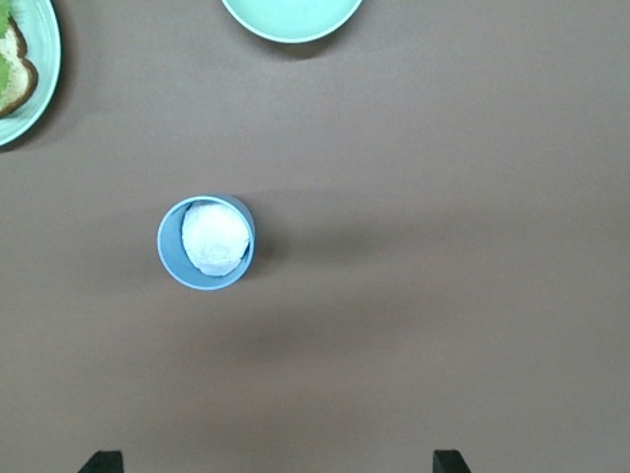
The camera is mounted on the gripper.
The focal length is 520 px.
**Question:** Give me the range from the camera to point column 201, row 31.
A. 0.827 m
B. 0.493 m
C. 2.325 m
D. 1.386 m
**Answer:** B

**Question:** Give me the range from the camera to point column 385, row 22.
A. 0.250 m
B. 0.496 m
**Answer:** B

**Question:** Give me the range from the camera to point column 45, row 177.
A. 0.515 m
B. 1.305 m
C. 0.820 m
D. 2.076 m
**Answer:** A

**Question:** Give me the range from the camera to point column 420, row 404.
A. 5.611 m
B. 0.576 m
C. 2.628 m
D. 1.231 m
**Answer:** B

